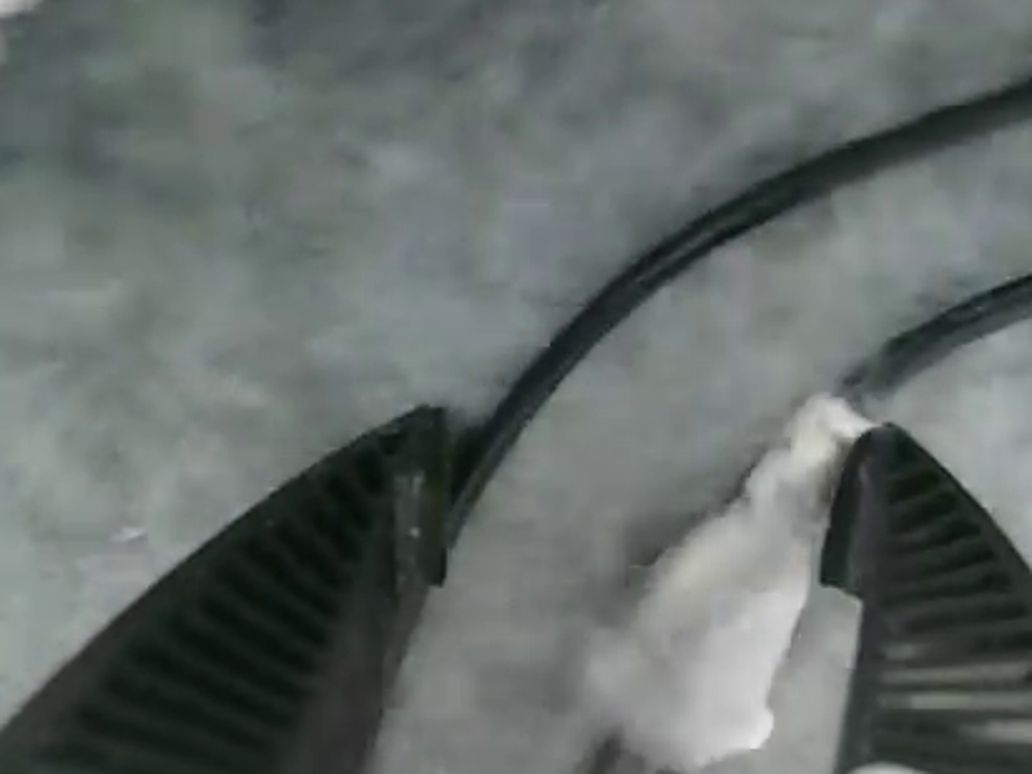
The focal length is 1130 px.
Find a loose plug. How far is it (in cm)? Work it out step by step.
Pixel: (699, 672)
Endpoints: (650, 568), (774, 673)
Span in the image = √((774 − 650)² + (673 − 568)²) = 162 px
True span ≈ 1.9 cm
Depth = focal length × true span ÷ span in the image = 1130 × 1.9 ÷ 162 = 13.3 cm
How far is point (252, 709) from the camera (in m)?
0.087
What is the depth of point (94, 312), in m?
0.109
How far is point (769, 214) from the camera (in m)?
0.108
